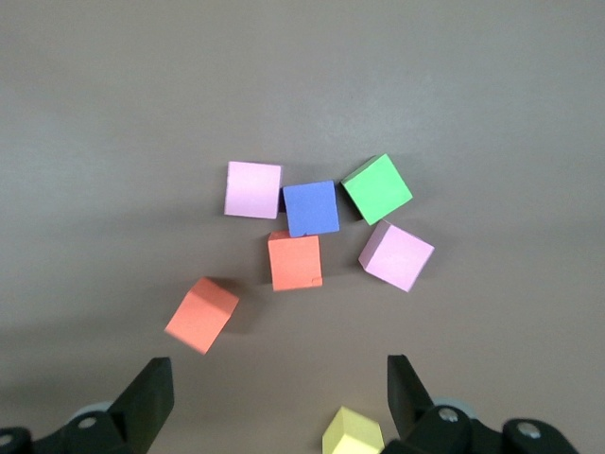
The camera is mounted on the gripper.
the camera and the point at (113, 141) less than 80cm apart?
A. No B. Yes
B.
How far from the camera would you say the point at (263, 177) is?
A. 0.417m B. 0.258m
A.
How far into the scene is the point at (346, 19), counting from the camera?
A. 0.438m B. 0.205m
A.
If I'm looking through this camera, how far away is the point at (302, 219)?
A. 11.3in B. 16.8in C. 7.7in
B.
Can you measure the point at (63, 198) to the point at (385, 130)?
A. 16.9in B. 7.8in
A.
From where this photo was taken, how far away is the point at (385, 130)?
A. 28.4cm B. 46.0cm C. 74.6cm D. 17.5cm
B.
